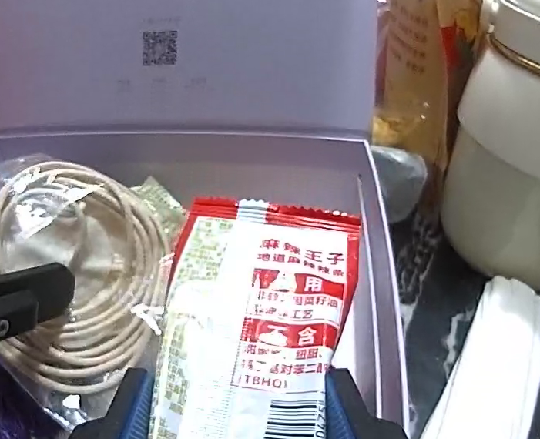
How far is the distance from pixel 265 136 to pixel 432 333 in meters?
0.13

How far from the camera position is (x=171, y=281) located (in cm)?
13.7

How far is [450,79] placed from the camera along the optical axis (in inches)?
8.78

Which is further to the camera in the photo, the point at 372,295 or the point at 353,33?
the point at 353,33

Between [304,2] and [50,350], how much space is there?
0.640 ft

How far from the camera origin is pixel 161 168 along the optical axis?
256 millimetres

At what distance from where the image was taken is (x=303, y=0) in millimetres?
221

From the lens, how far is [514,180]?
196 mm

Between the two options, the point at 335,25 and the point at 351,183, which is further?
the point at 351,183

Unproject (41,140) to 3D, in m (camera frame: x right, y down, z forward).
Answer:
(-0.132, -0.048, 0.250)

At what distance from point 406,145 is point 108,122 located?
6.45 inches

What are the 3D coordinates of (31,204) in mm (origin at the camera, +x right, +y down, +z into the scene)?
(-82, -6, 149)

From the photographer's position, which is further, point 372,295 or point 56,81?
point 56,81

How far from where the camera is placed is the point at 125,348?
0.15m

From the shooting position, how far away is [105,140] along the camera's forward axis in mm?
249

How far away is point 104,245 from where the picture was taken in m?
0.16

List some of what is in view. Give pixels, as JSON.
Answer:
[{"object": "rope coil", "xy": [87, 283]}]

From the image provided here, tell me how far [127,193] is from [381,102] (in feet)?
0.51
